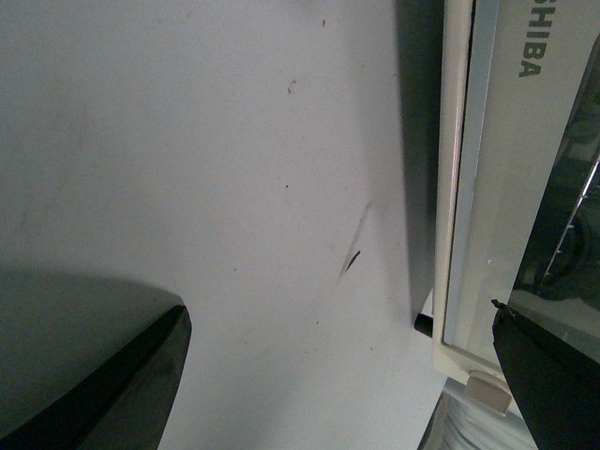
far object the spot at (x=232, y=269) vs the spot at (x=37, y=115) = the spot at (x=232, y=269)
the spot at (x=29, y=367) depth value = 7 cm
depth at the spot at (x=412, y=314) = 33 cm
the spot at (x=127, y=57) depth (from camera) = 7 cm
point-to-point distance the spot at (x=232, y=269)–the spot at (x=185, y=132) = 4 cm
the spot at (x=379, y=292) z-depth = 23 cm
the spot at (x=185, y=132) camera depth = 8 cm
